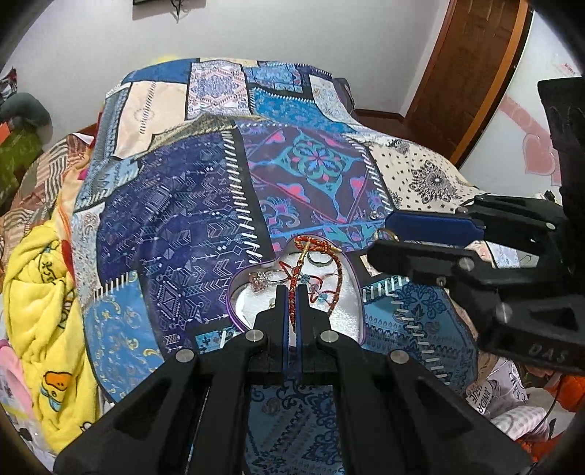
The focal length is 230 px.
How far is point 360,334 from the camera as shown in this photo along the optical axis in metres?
0.139

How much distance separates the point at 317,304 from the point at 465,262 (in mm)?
106

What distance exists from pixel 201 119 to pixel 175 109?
14.9 cm

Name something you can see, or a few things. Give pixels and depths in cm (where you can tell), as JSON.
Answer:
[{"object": "yellow blanket", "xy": [41, 292]}, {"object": "heart-shaped purple-rimmed jewelry box", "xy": [233, 292], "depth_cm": 15.0}, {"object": "wooden door", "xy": [471, 65]}, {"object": "red-and-gold cord bracelet", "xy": [338, 272]}, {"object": "patchwork bedspread", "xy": [176, 204], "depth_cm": 21.1}]

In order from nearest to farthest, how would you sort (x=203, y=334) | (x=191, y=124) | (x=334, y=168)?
1. (x=203, y=334)
2. (x=334, y=168)
3. (x=191, y=124)

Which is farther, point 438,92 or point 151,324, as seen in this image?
point 438,92

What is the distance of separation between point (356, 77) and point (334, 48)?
350 mm

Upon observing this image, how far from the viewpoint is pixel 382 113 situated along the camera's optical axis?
1855mm

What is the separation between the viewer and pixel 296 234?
0.225 meters

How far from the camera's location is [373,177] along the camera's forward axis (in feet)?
1.025

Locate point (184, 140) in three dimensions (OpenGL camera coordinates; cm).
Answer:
(-14.8, 12.8, -25.9)

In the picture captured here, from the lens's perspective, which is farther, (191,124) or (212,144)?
(191,124)

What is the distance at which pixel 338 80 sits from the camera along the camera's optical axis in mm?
1333

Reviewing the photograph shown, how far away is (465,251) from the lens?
0.247 ft

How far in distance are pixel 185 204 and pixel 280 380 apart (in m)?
0.202

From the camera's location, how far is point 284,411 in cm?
12.9

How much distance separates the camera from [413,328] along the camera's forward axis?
0.178 meters

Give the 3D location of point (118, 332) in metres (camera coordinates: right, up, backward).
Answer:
(-0.183, -0.102, -0.165)
